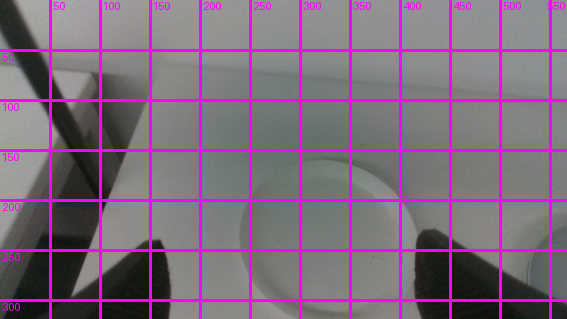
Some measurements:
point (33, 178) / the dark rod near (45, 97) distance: 0.17 m
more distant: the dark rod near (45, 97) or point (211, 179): Point (211, 179)
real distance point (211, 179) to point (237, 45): 0.20 m
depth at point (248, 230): 0.43 m
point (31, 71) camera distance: 0.31 m
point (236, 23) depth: 0.52 m
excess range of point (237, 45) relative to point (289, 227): 0.12 m
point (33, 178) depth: 0.46 m
